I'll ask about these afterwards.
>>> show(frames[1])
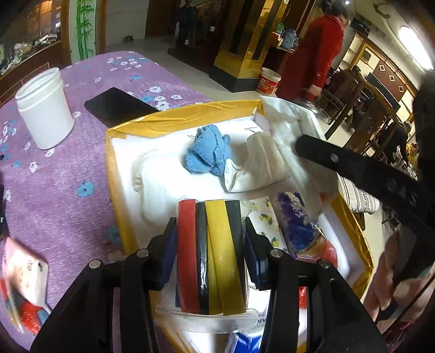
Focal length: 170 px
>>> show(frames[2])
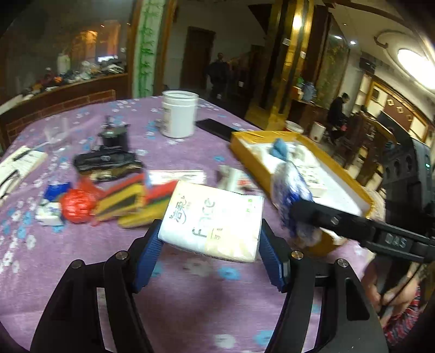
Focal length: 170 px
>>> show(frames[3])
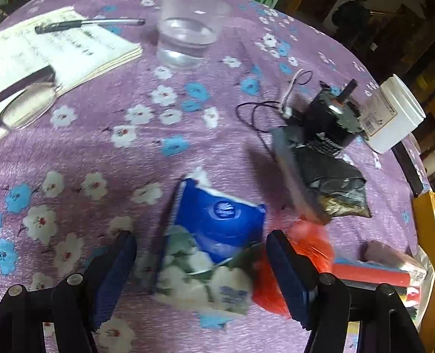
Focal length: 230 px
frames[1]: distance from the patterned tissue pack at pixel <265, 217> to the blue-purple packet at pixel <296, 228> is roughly 1.4in
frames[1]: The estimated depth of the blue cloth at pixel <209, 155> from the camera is 6.8in.
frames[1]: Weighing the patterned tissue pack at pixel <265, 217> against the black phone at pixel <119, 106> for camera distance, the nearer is the patterned tissue pack.
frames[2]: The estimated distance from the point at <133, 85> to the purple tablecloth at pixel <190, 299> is 56.1in.
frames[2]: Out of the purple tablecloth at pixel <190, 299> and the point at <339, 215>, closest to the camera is the point at <339, 215>.
